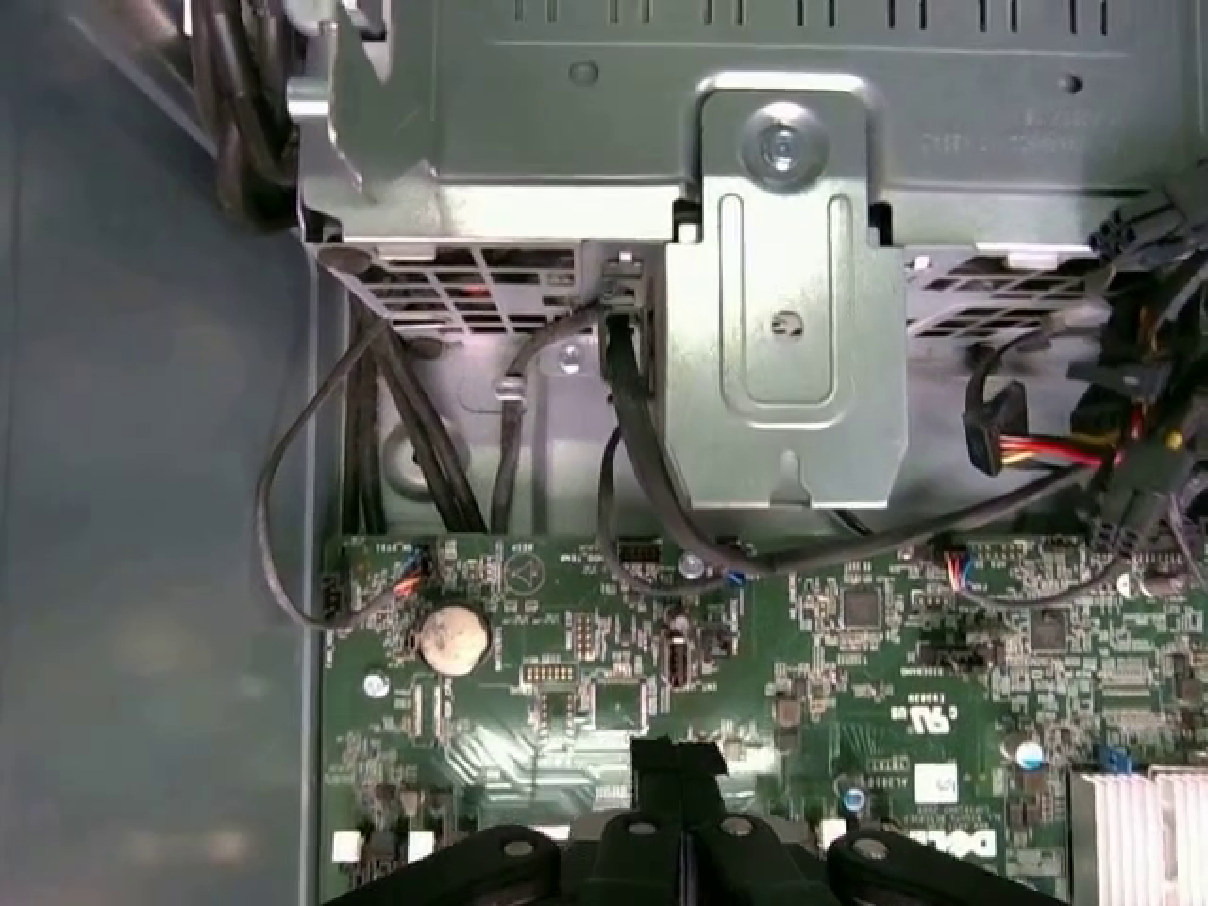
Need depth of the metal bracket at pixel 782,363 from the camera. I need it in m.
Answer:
approx. 0.146 m
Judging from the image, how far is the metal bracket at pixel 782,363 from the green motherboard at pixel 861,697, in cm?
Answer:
approx. 12.8 cm
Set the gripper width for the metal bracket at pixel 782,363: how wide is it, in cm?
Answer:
approx. 4.7 cm
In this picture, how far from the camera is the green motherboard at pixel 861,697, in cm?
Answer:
approx. 22.5 cm
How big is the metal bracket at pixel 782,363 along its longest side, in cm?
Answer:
approx. 8.2 cm
